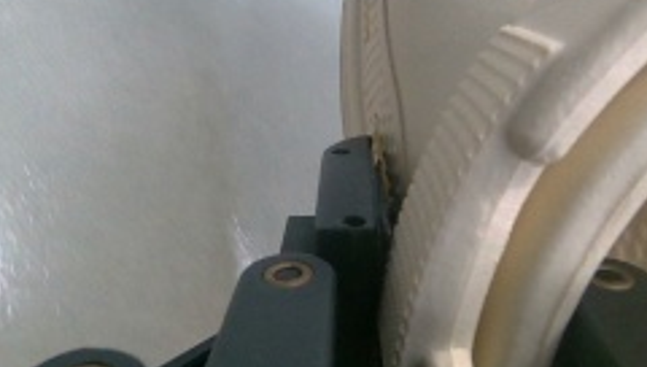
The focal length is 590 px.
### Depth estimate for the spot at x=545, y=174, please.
6.5 centimeters

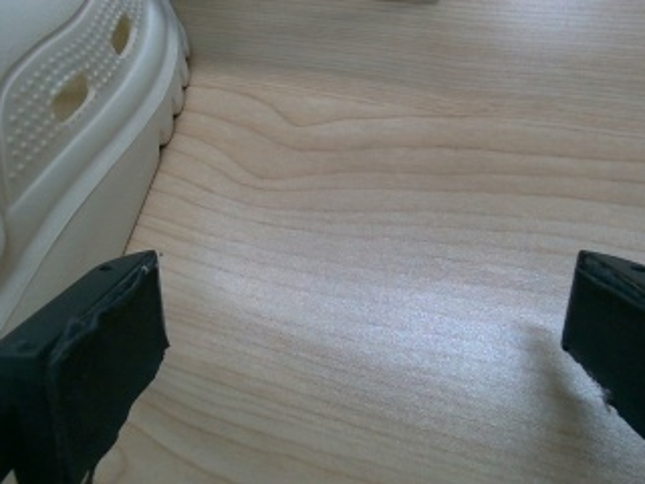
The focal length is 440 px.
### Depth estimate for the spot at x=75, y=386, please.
6.2 centimeters

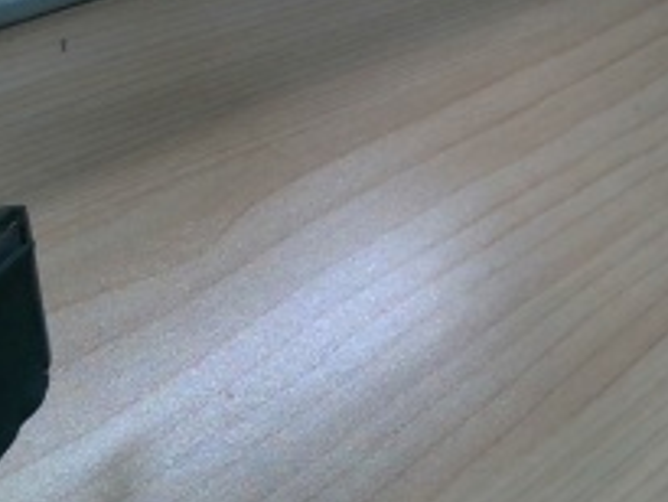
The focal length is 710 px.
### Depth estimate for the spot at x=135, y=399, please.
13.6 centimeters

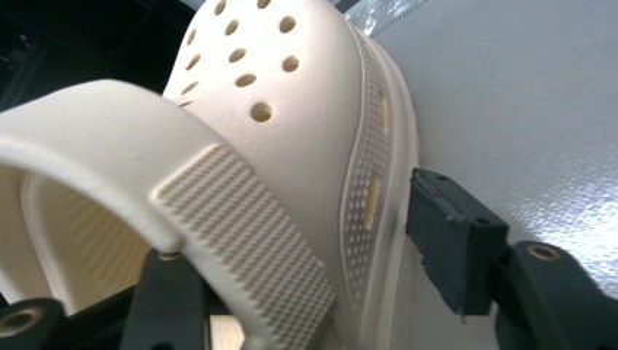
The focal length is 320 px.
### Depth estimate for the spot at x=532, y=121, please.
11.9 centimeters

